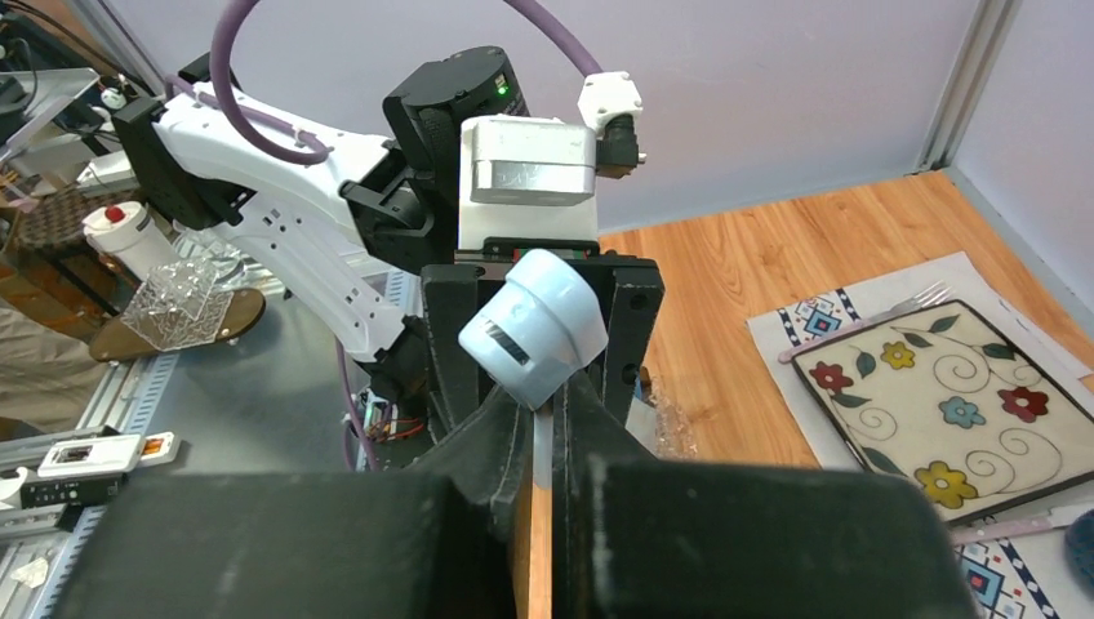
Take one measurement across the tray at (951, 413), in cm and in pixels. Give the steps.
Real size ≈ 22.6 cm
Opposite edges: (916, 312), (986, 515)
Size in pixels = sqrt((986 - 916)^2 + (515 - 312)^2) = 215 px
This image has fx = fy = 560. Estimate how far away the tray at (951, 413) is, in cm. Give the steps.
Distance = focal length * real size / size in pixels = 560 * 22.6 / 215 = 58.9 cm
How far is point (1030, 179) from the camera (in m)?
0.674
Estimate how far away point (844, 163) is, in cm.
83.6
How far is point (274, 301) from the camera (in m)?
0.898
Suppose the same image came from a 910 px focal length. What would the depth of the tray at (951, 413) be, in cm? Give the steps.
Distance = focal length * real size / size in pixels = 910 * 22.6 / 215 = 95.7 cm
